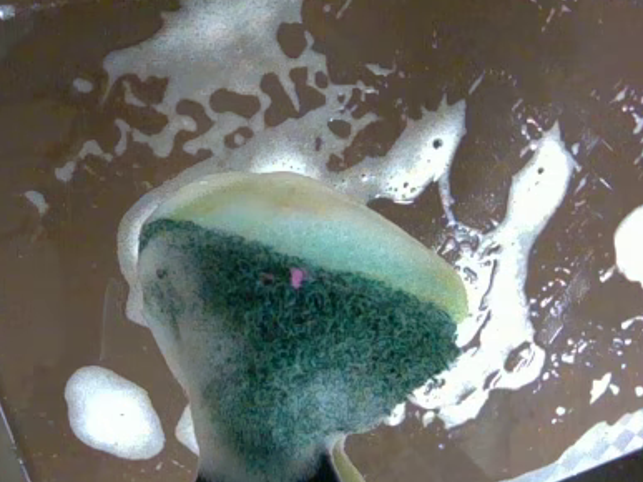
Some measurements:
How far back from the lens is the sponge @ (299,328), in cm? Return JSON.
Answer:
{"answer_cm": 7.6}
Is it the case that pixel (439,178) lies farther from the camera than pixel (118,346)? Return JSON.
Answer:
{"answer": true}
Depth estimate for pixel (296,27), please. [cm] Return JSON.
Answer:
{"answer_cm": 19.3}
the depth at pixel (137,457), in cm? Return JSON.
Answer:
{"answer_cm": 21.6}
